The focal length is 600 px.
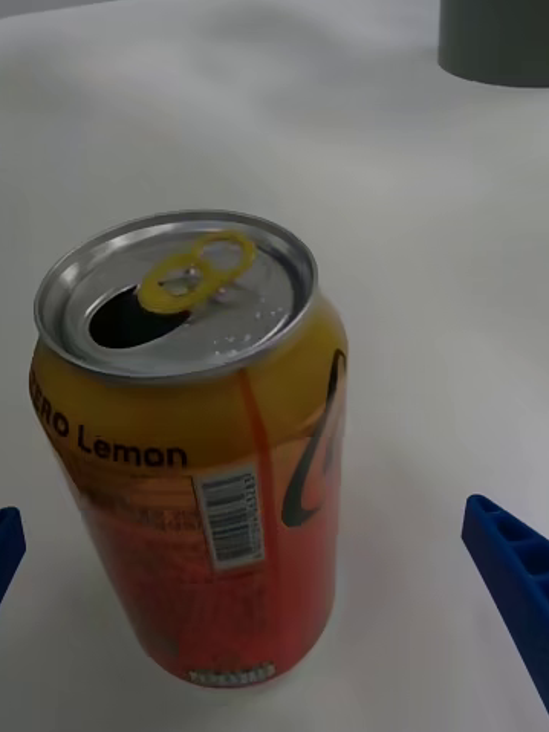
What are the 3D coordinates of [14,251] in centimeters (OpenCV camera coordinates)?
(-16.8, -7.4, 37.7)

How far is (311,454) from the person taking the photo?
11.5 centimetres

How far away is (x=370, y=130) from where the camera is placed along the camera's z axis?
48.8 cm

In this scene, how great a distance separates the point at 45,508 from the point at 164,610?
106 mm

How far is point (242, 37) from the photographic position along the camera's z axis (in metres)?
0.720

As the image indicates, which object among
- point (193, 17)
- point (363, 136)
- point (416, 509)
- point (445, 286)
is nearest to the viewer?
point (416, 509)

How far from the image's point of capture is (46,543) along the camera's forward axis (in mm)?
213

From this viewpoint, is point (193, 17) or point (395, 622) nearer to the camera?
point (395, 622)

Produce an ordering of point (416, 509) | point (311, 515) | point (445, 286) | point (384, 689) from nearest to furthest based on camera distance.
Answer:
point (311, 515) → point (384, 689) → point (416, 509) → point (445, 286)

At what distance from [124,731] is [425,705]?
8.4 cm

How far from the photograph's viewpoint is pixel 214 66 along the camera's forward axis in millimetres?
635

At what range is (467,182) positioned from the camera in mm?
411

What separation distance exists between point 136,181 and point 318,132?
0.518ft

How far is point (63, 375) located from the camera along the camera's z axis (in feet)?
0.340

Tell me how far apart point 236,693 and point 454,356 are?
0.566 ft

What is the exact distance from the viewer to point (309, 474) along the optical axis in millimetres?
118

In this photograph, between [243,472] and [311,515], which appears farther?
[311,515]

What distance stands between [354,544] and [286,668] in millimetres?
51

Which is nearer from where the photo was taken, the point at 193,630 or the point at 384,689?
the point at 193,630

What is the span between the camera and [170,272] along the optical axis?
11.8 centimetres

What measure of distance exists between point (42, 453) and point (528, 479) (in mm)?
192

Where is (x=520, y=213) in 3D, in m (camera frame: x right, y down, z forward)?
(0.154, -0.096, 0.378)

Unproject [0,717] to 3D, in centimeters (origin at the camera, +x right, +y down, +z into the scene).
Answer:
(-7.8, 10.1, 17.0)
